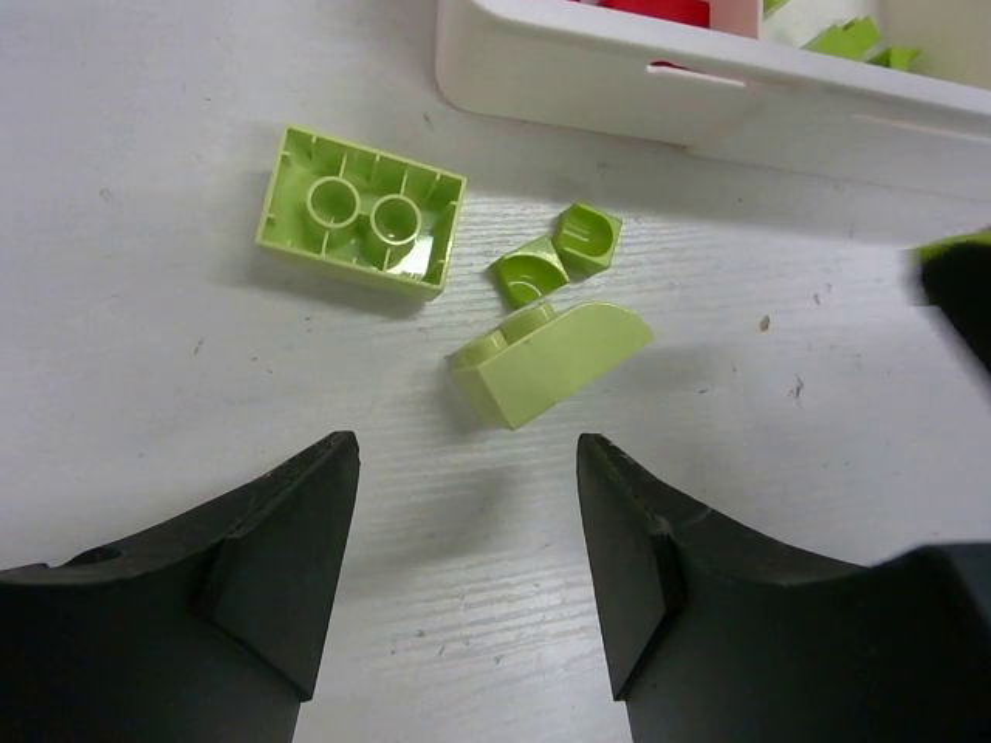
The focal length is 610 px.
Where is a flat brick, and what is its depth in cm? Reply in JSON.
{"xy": [361, 211], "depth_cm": 15.6}
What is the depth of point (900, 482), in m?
0.225
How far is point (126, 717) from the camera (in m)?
0.060
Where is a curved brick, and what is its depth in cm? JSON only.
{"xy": [550, 361], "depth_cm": 15.5}
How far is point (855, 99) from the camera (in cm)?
15.0
